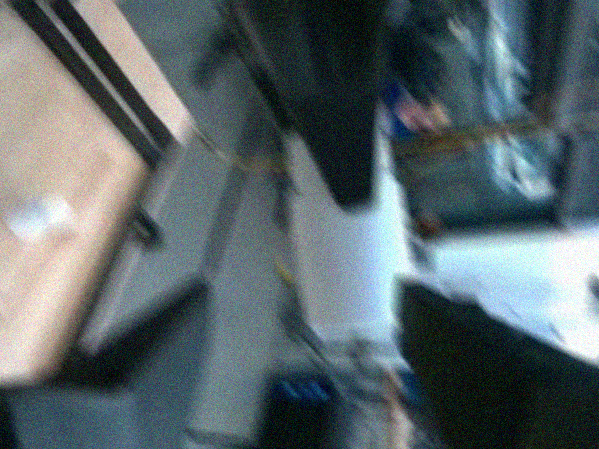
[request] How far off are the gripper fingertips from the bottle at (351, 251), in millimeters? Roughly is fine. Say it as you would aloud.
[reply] thirty-three millimetres
